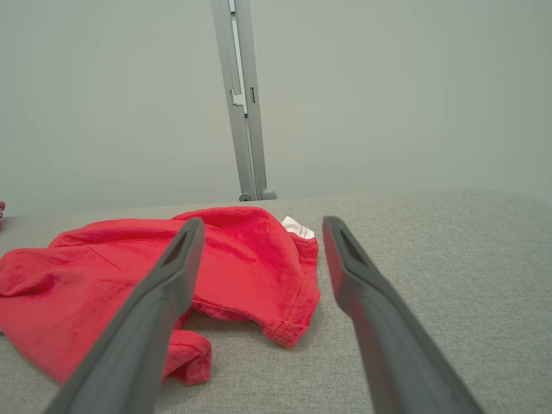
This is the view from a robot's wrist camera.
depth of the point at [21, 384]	203 mm
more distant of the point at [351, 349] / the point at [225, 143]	the point at [225, 143]
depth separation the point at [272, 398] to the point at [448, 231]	157 mm
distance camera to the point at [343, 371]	209 mm
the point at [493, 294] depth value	266 mm
